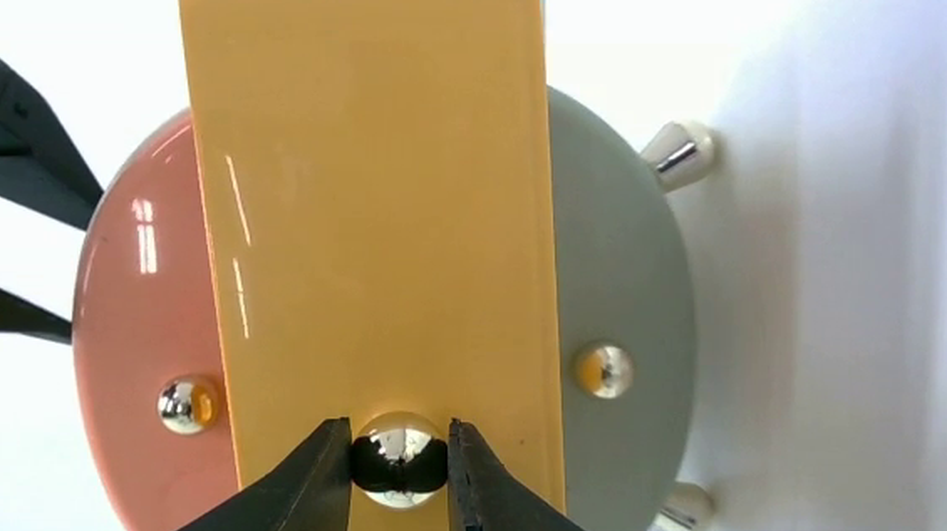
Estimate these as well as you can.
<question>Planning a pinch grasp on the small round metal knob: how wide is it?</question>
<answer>0.8in</answer>
